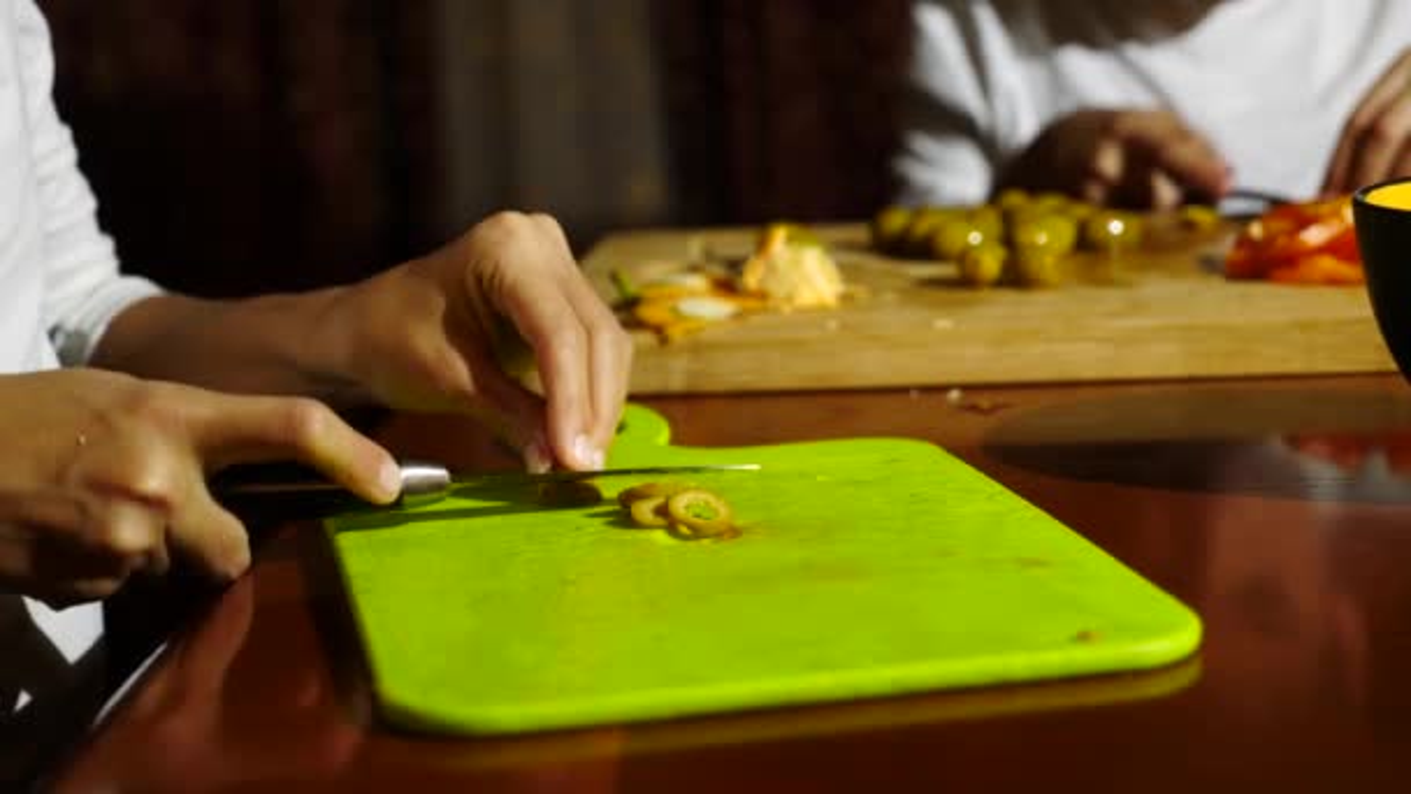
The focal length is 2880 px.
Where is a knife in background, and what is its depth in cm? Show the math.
Position in the image: (416, 484)
Edge pixels: (212, 493), (755, 470)
Size in the image = sqrt((755 - 212)^2 + (493 - 470)^2) = 543 px
True size: about 19.8 cm
Depth = focal length * true size / size in the image = 2880 * 19.8 / 543 = 105.0 cm
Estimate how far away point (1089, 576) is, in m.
0.961
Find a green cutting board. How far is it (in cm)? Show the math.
Position in the image: (741, 602)
Edge pixels: (358, 609), (1187, 609)
Size in the image = 1187 - 358 = 829 px
True size: about 27.3 cm
Depth = focal length * true size / size in the image = 2880 * 27.3 / 829 = 94.8 cm
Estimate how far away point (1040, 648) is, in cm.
90.6
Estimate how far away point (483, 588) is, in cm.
96.9
